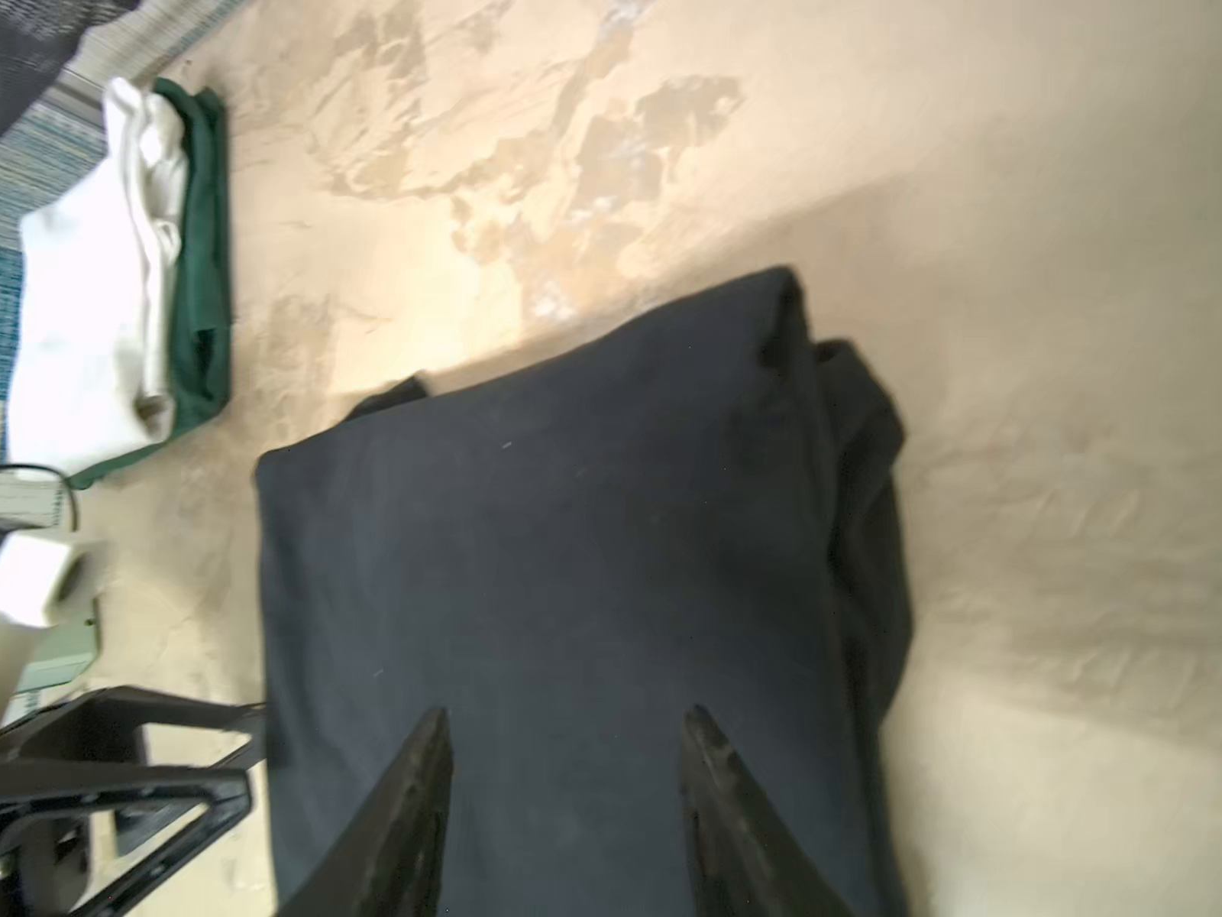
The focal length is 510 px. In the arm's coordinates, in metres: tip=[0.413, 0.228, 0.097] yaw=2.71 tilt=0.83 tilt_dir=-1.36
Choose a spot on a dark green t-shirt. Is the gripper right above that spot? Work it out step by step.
Dark green t-shirt: at (200, 238)
Where the gripper would land: (669, 682)
Gap right in the image ≈ -0.308 m
Gap up in the image ≈ 0.222 m
Image right, in the arm's axes = (cos(yaw), sin(yaw)) = (cos(2.71), sin(2.71)) = (-0.908, 0.418)
Image up, in the arm's axes = (-sin(yaw), cos(yaw)) = (-0.418, -0.908)
Move = gap right · image right + gap up · image up = -0.308 · (-0.908, 0.418) + 0.222 · (-0.418, -0.908) = (0.187, -0.330) m
Target = tip + move = (0.413, 0.228) + (0.187, -0.330) = (0.600, -0.102) m
Length of the move = √(0.187² + (-0.330)²) = 0.379 m
Lined up (within 0.02 m)? 0.379 ≥ 0.02, so no
